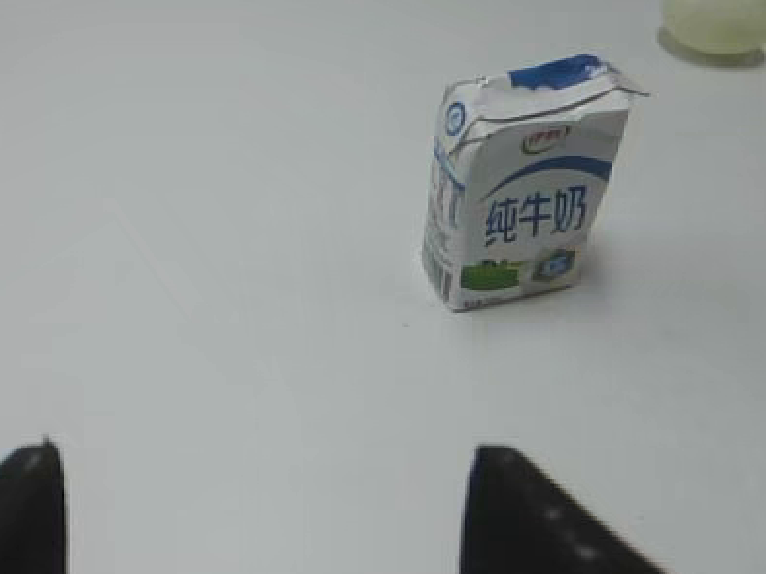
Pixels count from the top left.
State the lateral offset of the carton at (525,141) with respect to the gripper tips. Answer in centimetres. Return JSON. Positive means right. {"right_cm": 10.9}
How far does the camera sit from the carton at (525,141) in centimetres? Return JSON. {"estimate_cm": 38.3}
